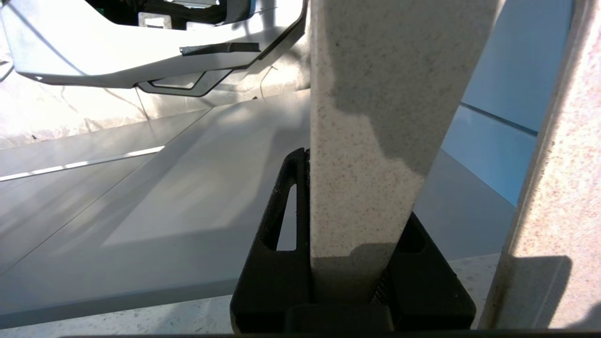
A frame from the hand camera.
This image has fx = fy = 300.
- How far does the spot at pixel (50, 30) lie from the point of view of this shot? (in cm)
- about 59.7 cm
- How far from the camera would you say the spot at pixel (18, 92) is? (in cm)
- about 85.7 cm
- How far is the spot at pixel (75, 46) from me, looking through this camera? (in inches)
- about 23.9 in
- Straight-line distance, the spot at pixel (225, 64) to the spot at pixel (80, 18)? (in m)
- about 0.285 m
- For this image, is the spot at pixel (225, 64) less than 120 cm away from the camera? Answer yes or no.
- yes
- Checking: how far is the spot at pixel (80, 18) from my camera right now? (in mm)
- about 593 mm
